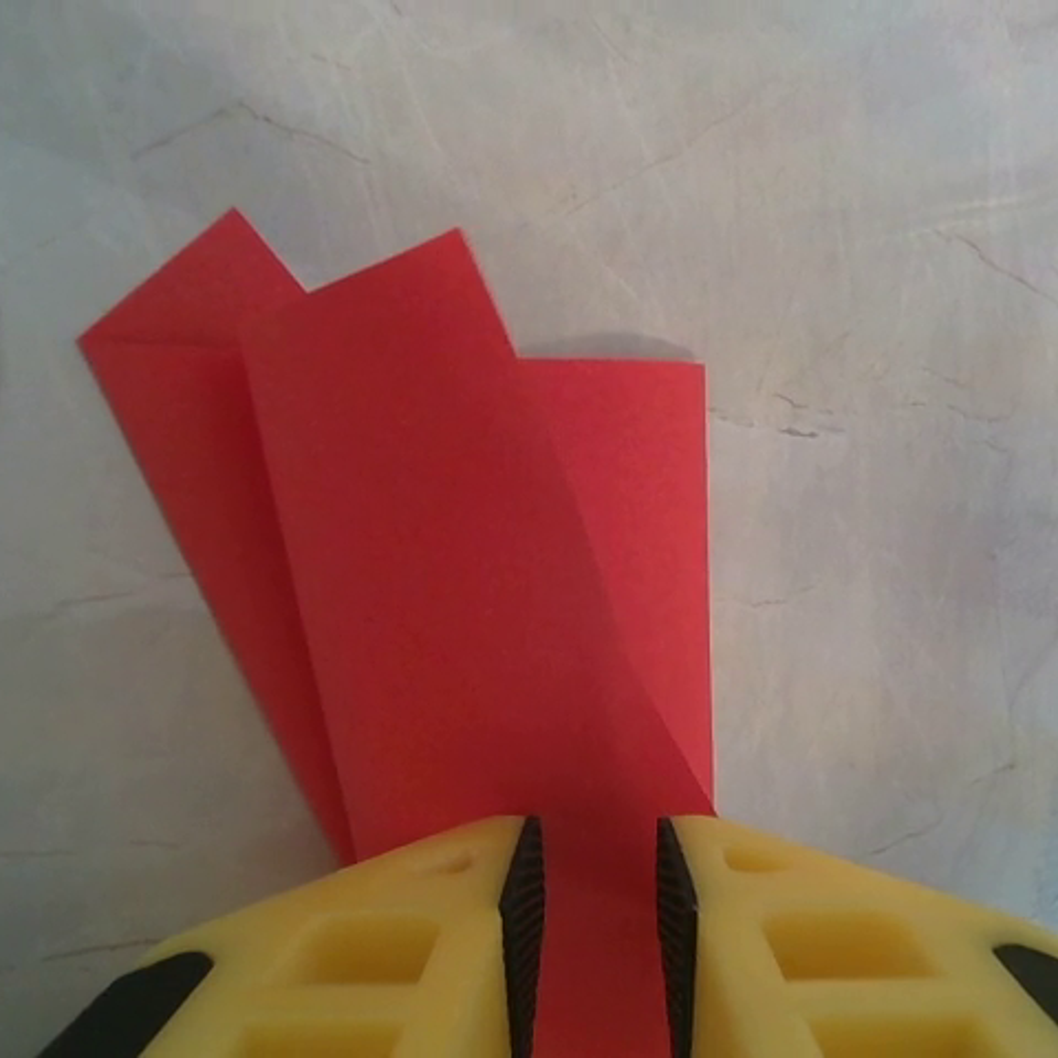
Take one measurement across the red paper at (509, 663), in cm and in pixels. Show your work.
Actual size ≈ 3.1 cm
Edge pixels: (333, 741), (613, 618)
Size in the image = sqrt((613 - 333)^2 + (741 - 618)^2) = 306 px
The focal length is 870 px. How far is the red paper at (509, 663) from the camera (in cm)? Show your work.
Depth = focal length * actual size / size in the image = 870 * 3.1 / 306 = 8.8 cm
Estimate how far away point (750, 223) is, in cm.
12.2
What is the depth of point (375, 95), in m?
0.083
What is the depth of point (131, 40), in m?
0.069
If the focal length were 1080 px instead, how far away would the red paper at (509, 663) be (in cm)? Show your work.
Depth = focal length * actual size / size in the image = 1080 * 3.1 / 306 = 10.9 cm
